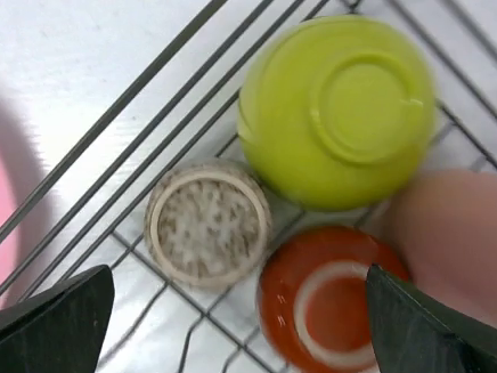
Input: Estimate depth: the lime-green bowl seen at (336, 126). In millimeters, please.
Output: ~202 millimeters
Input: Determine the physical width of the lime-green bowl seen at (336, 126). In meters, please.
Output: ~0.100 meters
